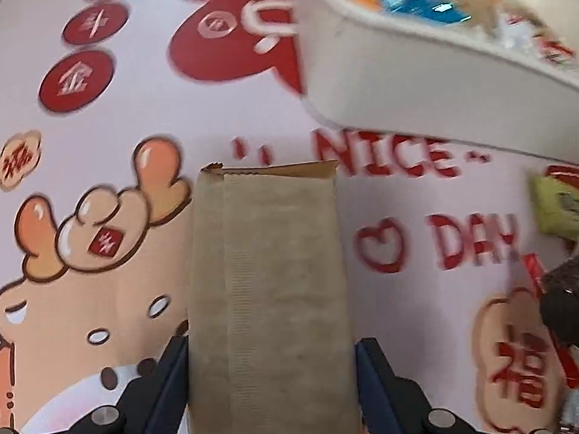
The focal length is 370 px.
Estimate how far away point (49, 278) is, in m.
0.16
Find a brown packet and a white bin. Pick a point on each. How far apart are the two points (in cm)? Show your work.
Brown packet: pixel (269, 319), depth ~ 10.8 cm
White bin: pixel (375, 70), depth ~ 15.1 cm
Offset in the image plane ~ 11.6 cm
Depth offset = 15.1 - 10.8 = 4.3 cm
Distance = sqrt(offset in the image plane**2 + depth offset**2) = sqrt(11.6**2 + 4.3**2) = 12.4 cm
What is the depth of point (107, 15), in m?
0.23
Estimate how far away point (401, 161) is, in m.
0.20
